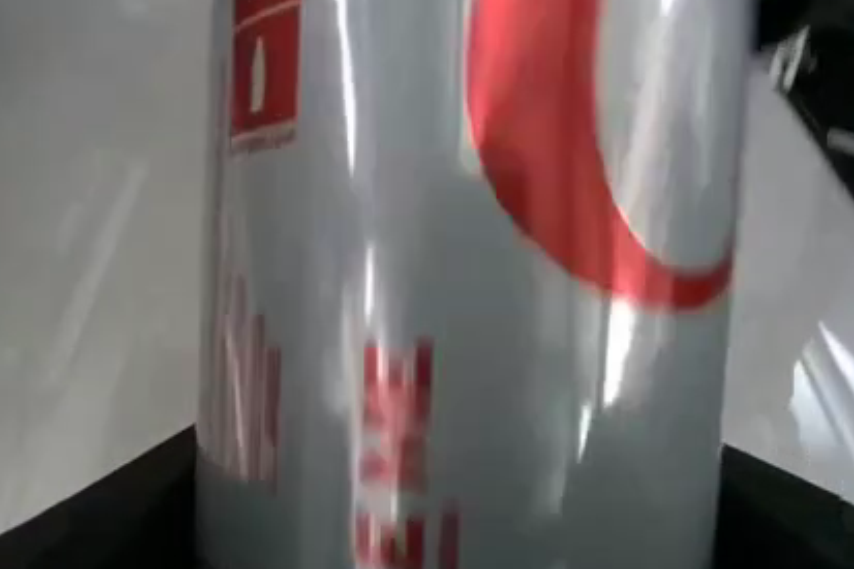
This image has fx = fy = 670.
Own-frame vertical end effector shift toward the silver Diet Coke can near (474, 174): up
